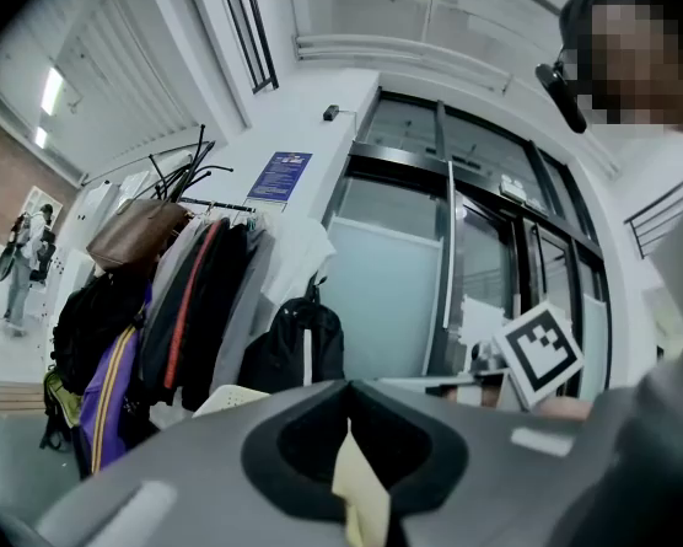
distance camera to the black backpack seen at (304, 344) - 0.61 meters
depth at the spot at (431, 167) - 1.45 meters
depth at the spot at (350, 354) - 1.09 meters
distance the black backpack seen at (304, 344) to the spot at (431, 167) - 1.74 meters
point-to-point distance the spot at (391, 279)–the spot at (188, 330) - 1.15 meters
